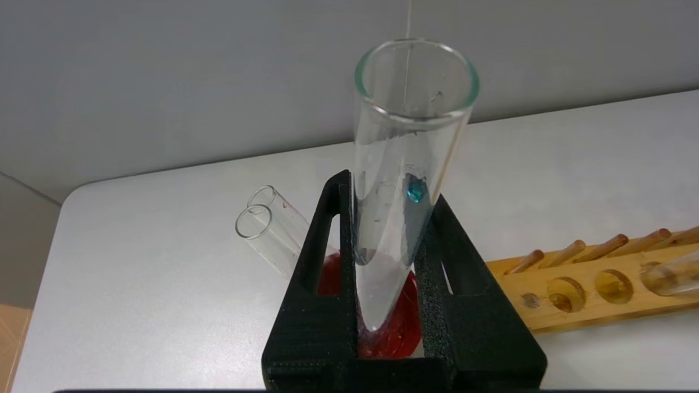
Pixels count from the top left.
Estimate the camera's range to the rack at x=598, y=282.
~236 mm

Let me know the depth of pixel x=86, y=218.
~380 mm

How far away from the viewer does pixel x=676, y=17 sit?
~323 mm

